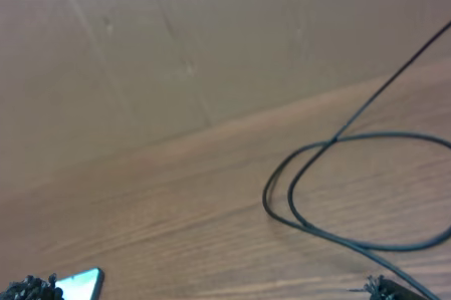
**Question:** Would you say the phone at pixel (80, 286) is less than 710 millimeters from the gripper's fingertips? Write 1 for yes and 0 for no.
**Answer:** 1

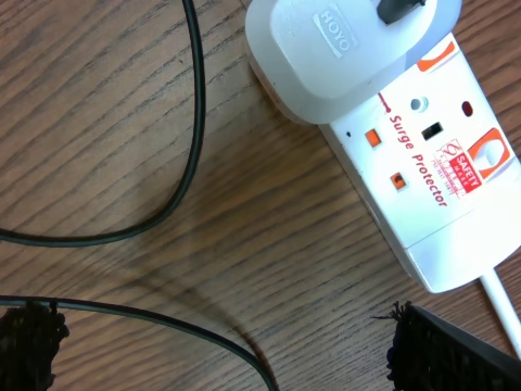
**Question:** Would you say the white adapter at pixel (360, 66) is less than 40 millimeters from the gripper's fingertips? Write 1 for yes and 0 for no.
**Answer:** 0

